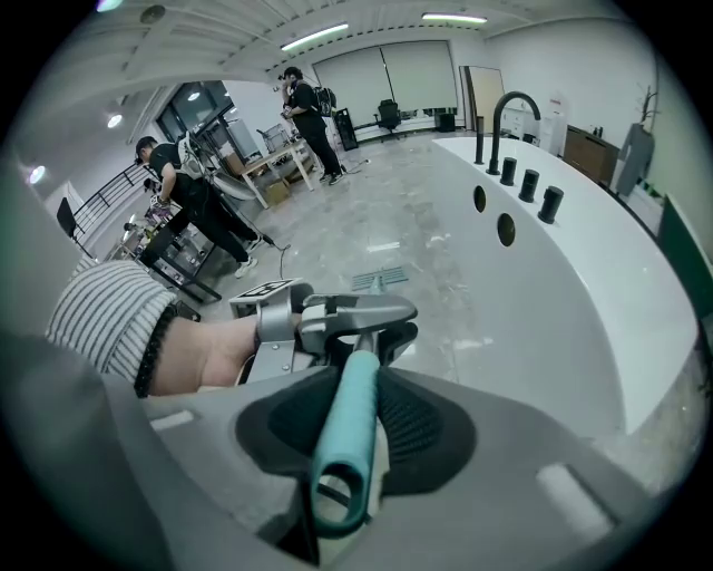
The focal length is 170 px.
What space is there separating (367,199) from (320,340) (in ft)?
6.018

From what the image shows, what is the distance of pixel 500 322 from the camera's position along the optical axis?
51.5cm

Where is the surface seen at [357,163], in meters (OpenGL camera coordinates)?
(-0.007, 2.198, -2.672)

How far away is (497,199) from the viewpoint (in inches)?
16.75

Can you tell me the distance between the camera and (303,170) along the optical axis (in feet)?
7.167

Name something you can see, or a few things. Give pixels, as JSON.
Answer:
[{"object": "teal grip", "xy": [340, 446]}]

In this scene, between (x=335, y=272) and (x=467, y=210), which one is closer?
(x=467, y=210)

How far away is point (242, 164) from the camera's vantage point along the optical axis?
13.630ft

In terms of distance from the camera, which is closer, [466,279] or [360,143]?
[466,279]

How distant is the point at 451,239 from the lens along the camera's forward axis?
0.961 m

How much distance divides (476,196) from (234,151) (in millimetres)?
6783

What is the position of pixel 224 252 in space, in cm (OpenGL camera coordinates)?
(-184.7, 44.4, -196.5)

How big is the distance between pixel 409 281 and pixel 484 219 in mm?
515

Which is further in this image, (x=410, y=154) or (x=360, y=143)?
(x=360, y=143)

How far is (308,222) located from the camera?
176.2cm

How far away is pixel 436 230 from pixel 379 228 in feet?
1.469

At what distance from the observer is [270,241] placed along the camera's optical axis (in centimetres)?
174.5

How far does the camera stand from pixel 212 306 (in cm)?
143.6
